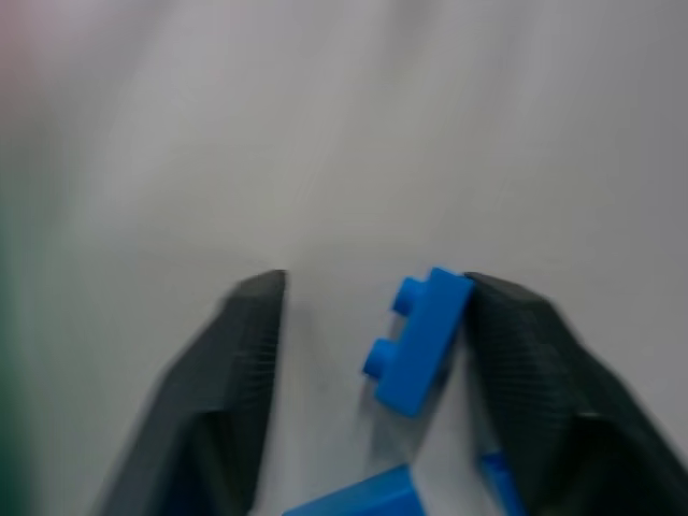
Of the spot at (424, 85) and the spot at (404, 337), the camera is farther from the spot at (424, 85).
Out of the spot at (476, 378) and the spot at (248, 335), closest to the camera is the spot at (248, 335).
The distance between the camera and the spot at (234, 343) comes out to sixty-nine millimetres.
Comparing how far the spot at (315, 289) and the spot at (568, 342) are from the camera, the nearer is the spot at (568, 342).
